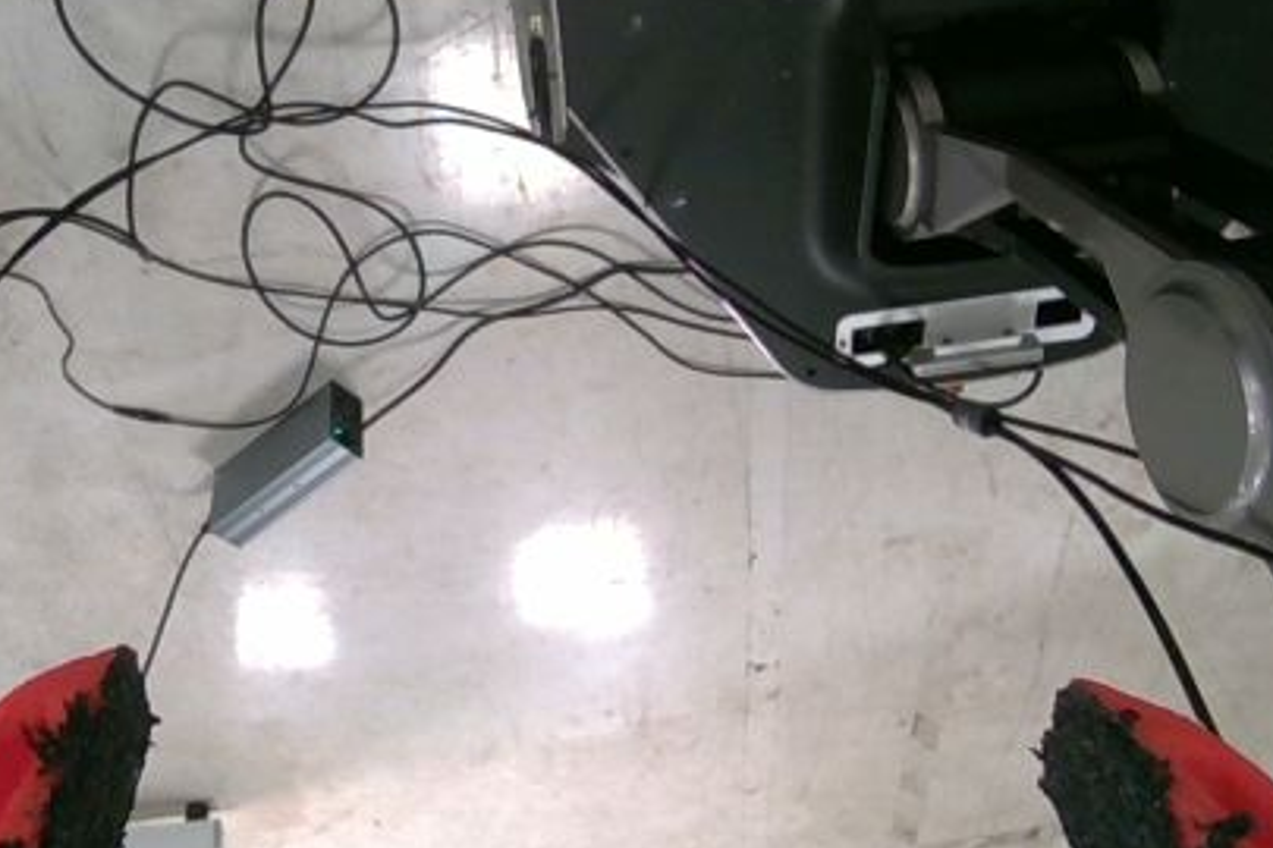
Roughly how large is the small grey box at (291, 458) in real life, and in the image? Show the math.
True size ≈ 23.1 cm
Endpoints: (208, 522), (360, 405)
Apparent size = √((360 − 208)² + (522 − 405)²) = 192 px
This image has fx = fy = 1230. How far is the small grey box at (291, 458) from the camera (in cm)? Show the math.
Depth = focal length × true size / apparent size = 1230 × 23.1 / 192 = 148.0 cm
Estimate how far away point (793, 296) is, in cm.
97.3
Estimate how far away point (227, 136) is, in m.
1.22
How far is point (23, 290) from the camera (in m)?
1.32
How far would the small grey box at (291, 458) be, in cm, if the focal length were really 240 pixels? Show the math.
Depth = focal length × true size / apparent size = 240 × 23.1 / 192 = 28.9 cm
